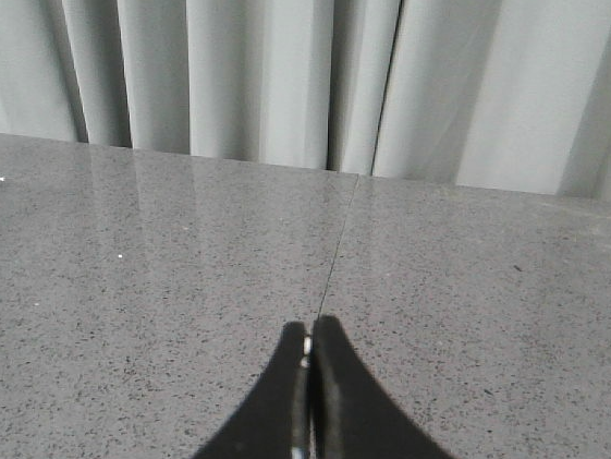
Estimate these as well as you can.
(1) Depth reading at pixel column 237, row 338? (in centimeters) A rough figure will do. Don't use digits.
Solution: forty centimetres
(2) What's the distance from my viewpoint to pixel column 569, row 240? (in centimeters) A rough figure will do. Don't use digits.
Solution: fifty-six centimetres
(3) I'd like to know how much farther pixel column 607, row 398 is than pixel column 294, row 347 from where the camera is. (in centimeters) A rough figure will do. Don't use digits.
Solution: twenty-six centimetres
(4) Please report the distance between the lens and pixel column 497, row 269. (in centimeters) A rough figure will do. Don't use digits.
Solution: fifty centimetres
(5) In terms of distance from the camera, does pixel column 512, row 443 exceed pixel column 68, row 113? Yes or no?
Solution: no
